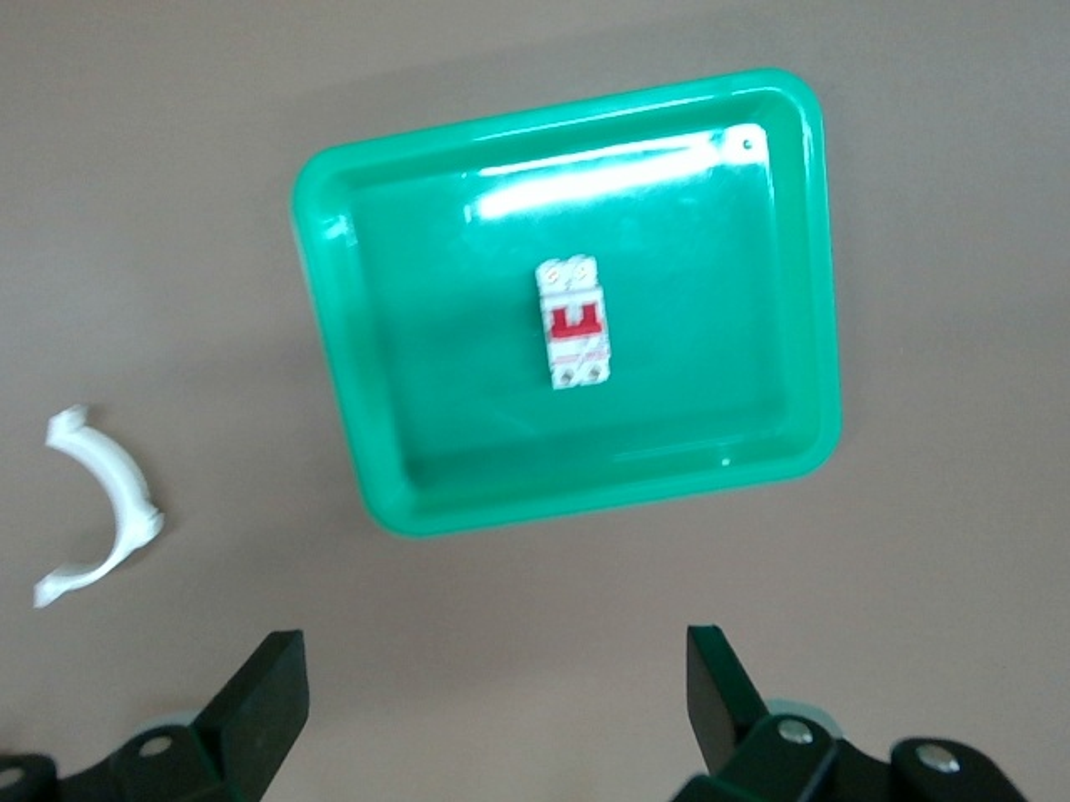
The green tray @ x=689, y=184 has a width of 33.0 centimetres.
